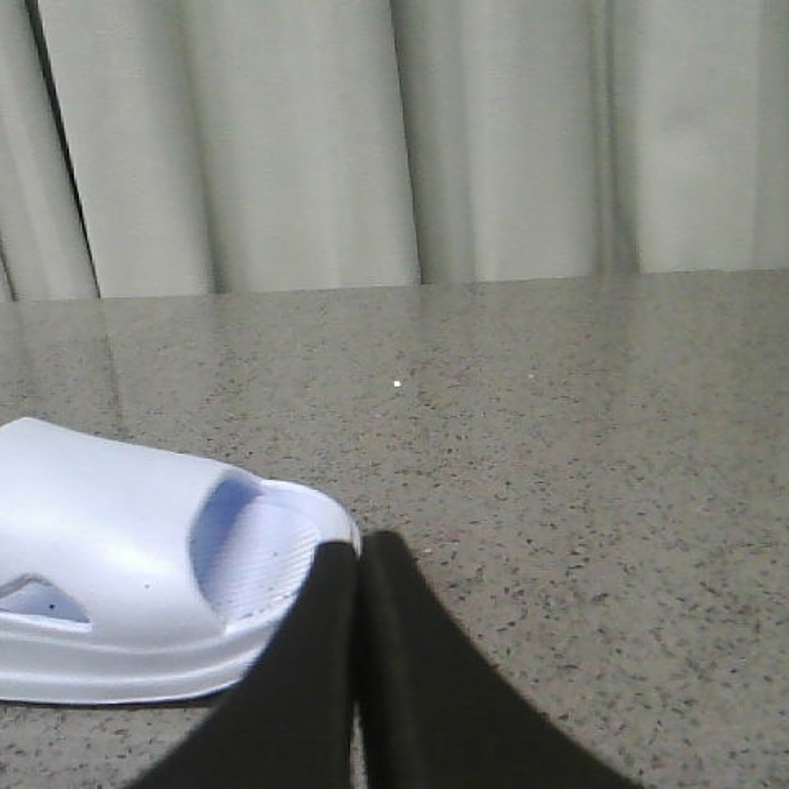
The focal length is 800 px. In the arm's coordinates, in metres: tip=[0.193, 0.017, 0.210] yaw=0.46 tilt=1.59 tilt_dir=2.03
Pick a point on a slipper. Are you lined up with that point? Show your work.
Slipper: at (78, 567)
Spot straight below the gripper: below the picture
Offset right in the picture ≈ -0.084 m
Offset up in the picture ≈ 0.098 m
Picture right, in the arm's axes = (cos(yaw), sin(yaw)) = (cos(0.46), sin(0.46)) = (0.896, 0.444)
Picture up, in the arm's axes = (-sin(yaw), cos(yaw)) = (-0.444, 0.896)
Move = offset right × picture right + offset up × picture up = -0.084 × (0.896, 0.444) + 0.098 × (-0.444, 0.896) = (-0.119, 0.051) m
Target = tip + move = (0.193, 0.017) + (-0.119, 0.051) = (0.074, 0.068) m
Length of the move = √((-0.119)² + 0.051²) = 0.129 m
Lined up (within 0.02 m)? 0.129 ≥ 0.02, so no
